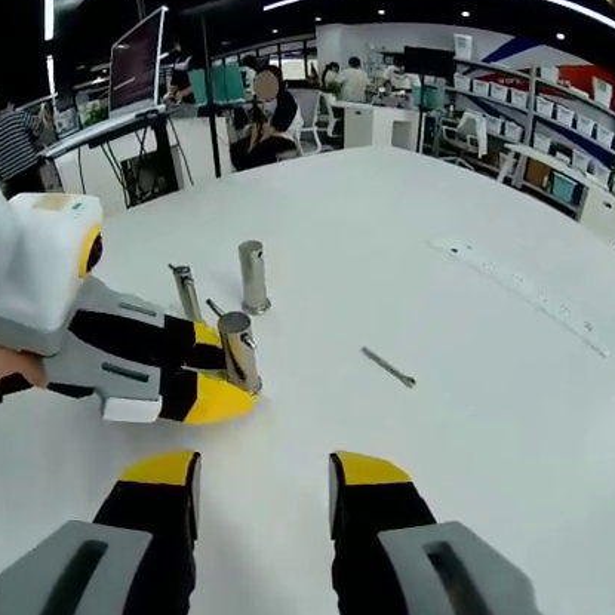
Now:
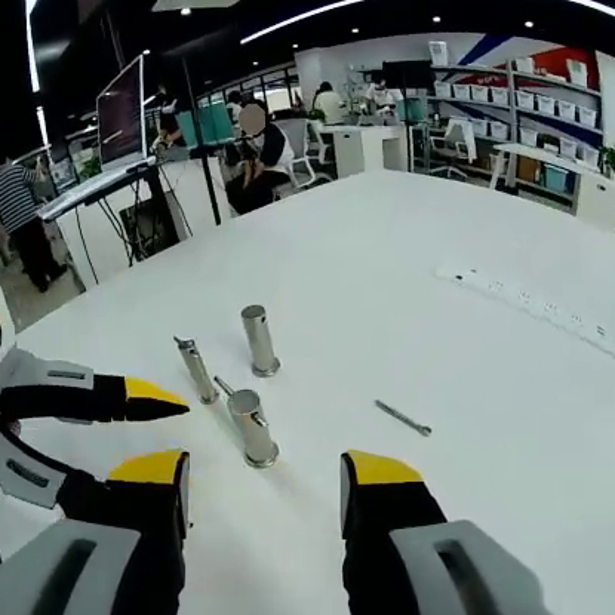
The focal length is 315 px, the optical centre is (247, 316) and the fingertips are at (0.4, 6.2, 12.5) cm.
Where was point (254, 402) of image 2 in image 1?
[244, 324]
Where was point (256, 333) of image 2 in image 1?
[251, 269]
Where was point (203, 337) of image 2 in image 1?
[197, 272]
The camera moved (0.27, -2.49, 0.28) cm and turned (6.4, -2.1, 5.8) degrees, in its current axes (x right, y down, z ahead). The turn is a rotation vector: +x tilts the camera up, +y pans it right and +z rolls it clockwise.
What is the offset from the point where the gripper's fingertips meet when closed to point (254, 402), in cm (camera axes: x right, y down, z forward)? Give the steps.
In image 1: (244, 324)
Lens distortion: small
Without the rotation = (244, 324) rotated by (-6.4, 2.1, -5.8) degrees = (258, 359)
Parallax in y = 359 - 402 = -43 px
Pixels from centre = 359 - 316 = 43 px
Depth = (focal length · move down - pixels from centre · move ahead) / parallax = (315 · (-2.49) - 43 · 0.28) / (-43) = (-784.35 - 12.04) / (-43) = -796.39 / (-43) = 18.5 cm
Right of the camera = (x - centre x) · depth / focal length = (254 - 247) · 18.5 / 315 = 0.4 cm
Down from the camera = (y - centre y) · depth / focal length = (402 - 316) · 18.5 / 315 = 5.1 cm
Offset = (right, down, depth) - fingertips = (0.4, 5.1, 18.5) - (0.4, 6.2, 12.5) = (0.0, -1.1, 6.0) cm
Would the fingertips close on that exact spot? no
